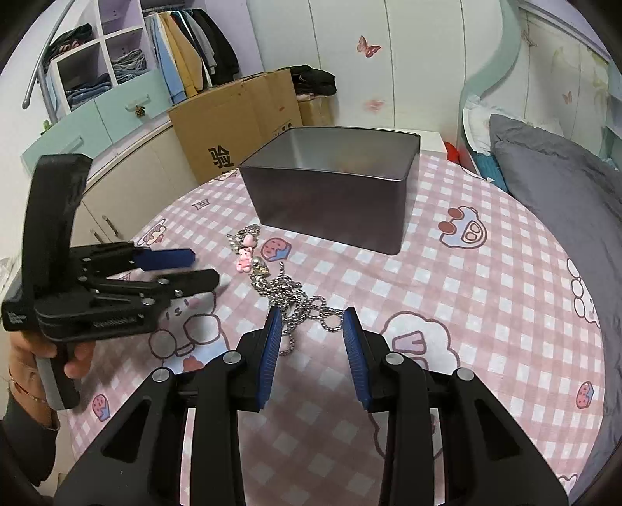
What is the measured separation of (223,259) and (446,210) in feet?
0.714

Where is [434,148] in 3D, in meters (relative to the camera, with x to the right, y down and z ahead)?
(0.577, -0.491, 0.933)

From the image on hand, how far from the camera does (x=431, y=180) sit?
0.239 m

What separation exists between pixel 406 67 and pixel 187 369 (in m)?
1.391

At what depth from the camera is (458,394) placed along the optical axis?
5.5 centimetres

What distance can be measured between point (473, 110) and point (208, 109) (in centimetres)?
120.1

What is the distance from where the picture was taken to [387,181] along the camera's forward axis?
0.454ft

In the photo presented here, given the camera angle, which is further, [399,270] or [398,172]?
[399,270]

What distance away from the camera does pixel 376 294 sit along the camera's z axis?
0.527 feet

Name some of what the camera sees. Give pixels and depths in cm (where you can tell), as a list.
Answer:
- chain (299,308)
- pink charm (245,261): 20.3 cm
- grey cover (556,183)

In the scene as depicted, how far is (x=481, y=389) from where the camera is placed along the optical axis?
0.179 feet

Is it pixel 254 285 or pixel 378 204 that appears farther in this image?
pixel 254 285

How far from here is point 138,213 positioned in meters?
0.763

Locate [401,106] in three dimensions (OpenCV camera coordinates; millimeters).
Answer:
(494, -796, 1056)

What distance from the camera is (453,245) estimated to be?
17.5cm

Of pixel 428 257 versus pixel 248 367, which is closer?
pixel 248 367

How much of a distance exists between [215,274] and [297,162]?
4.14 inches

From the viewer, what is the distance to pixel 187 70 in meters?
0.760
